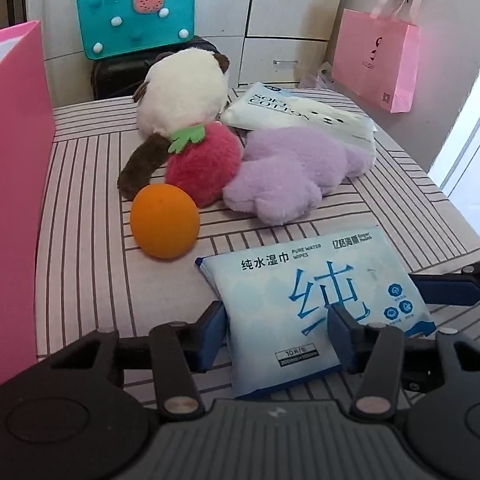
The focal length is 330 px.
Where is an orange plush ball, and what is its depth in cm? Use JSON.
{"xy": [164, 218], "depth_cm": 16.7}
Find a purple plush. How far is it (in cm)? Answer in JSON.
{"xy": [291, 166], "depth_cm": 20.7}
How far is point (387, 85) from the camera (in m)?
0.79
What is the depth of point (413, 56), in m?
0.71
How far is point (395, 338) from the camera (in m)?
0.10
